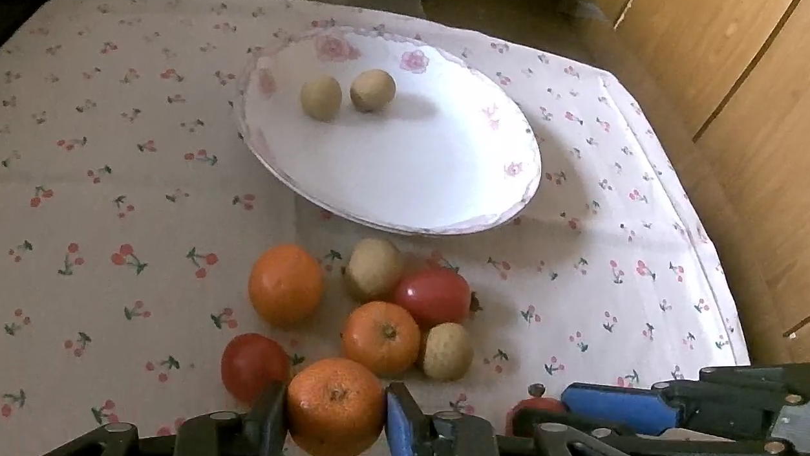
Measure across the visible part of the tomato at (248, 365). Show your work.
Physical size ≈ 2.8 cm
Edges: (222, 381), (282, 347)
Size in the image = sqrt((282 - 222)^2 + (381 - 347)^2) = 69 px
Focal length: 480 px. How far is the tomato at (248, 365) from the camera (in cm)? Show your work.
Distance from the camera = focal length * physical size / size in the image = 480 * 2.8 / 69 = 19.5 cm
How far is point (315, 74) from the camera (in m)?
0.301
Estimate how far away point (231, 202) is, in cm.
25.0
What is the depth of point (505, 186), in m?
0.270
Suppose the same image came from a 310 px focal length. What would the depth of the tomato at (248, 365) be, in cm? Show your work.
Distance from the camera = focal length * physical size / size in the image = 310 * 2.8 / 69 = 12.6 cm
